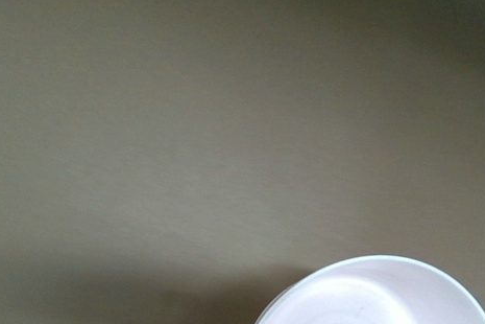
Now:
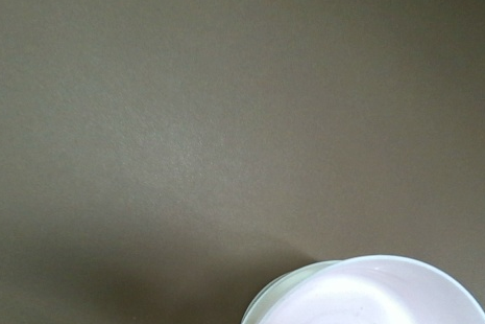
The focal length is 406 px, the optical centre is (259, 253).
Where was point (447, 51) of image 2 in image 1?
out of view
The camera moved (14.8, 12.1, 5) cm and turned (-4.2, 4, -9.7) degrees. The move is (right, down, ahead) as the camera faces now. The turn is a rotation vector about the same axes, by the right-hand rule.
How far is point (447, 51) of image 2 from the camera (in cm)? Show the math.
Same point in image 1: out of view, so can't triangulate
Depth ≈ 26.7 cm
